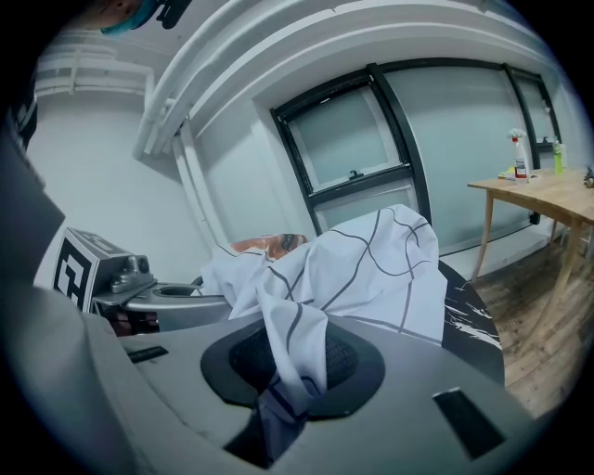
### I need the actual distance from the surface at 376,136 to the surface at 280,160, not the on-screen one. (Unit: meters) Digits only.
0.765

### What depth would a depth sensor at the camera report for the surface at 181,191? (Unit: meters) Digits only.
1.201

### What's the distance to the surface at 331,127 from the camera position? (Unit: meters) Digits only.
0.938

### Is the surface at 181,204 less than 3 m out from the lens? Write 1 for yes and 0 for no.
1

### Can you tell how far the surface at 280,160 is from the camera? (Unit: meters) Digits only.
0.931

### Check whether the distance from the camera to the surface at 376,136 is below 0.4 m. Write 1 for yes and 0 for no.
0

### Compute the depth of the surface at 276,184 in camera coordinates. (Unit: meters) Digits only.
0.927

